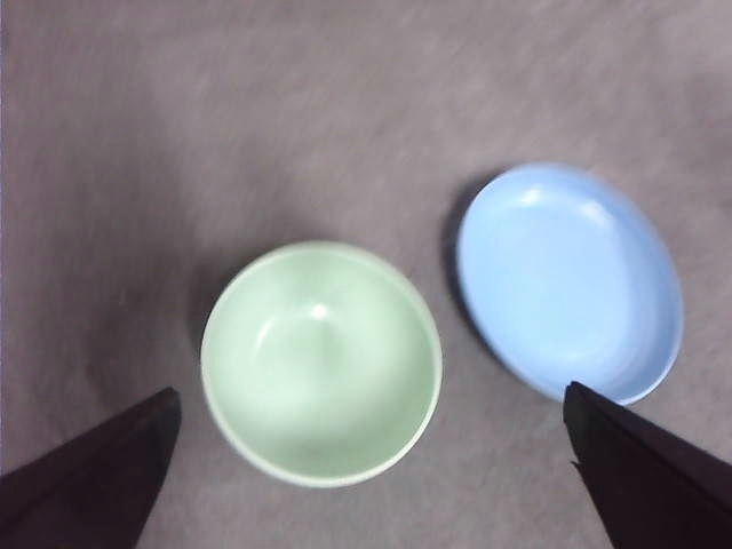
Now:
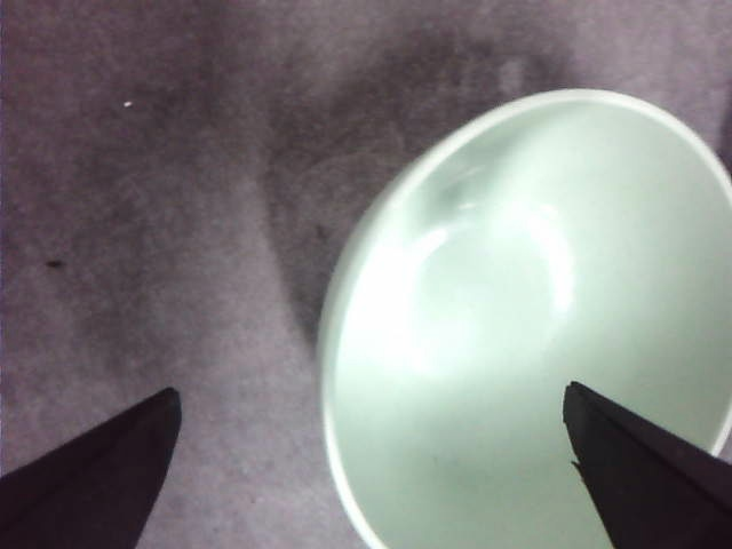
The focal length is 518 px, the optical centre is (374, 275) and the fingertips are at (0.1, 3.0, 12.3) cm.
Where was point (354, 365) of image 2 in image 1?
[239, 397]
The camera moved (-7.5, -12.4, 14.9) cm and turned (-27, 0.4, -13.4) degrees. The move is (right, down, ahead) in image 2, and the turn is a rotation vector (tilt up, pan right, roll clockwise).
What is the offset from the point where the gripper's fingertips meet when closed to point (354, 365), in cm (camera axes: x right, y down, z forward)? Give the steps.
Match in image 1: (239, 397)
Lens distortion: small
With the camera's turn undone = (239, 397) rotated by (27, -0.4, 13.4) degrees = (237, 114)
Parallax in y = 114 - 365 = -251 px
Pixels from centre = 114 - 275 = -161 px
Depth = (focal length * move down - pixels from centre * move ahead) / parallax = (518 * (-12.4) - (-161) * 14.9) / (-251) = (-6423.2 - (-2398.9)) / (-251) = -4024.3 / (-251) = 16.0 cm
Right of the camera = (x - centre x) * depth / focal length = (354 - 374) * 16.0 / 518 = -0.6 cm
Down from the camera = (y - centre y) * depth / focal length = (365 - 275) * 16.0 / 518 = 2.8 cm
From the fingertips = (right, down, depth) - fingertips = (-0.6, 2.8, 16.0) - (0.1, 3.0, 12.3) = (-0.7, -0.2, 3.7) cm
If I closed now, would that point be between the fingertips? no
